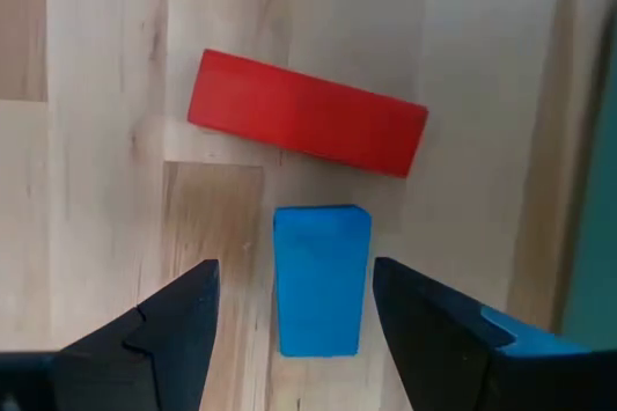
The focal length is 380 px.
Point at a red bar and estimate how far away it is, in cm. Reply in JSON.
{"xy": [307, 112], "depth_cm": 12.0}
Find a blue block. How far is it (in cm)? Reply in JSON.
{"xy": [322, 294], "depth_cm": 12.9}
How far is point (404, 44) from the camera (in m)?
0.134
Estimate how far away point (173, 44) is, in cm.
13.6
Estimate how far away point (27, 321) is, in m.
0.151
